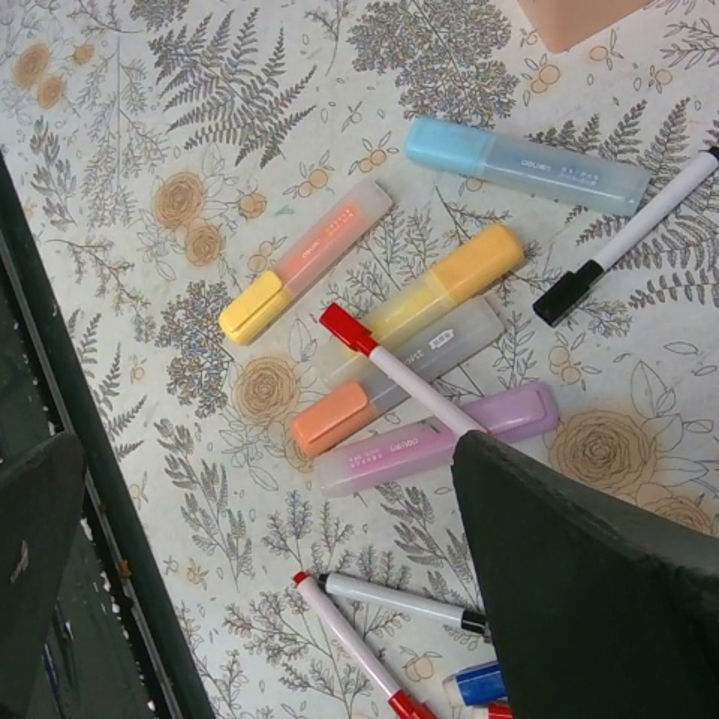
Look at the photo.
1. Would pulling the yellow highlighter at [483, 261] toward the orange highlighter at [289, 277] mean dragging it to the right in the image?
no
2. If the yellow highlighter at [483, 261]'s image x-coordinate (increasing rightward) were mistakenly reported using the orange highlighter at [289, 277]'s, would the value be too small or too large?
too small
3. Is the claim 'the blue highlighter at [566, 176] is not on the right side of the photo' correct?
no
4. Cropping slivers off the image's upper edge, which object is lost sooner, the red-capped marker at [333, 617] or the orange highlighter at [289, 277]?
the orange highlighter
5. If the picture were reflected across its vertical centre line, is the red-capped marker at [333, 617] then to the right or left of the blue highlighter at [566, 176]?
right
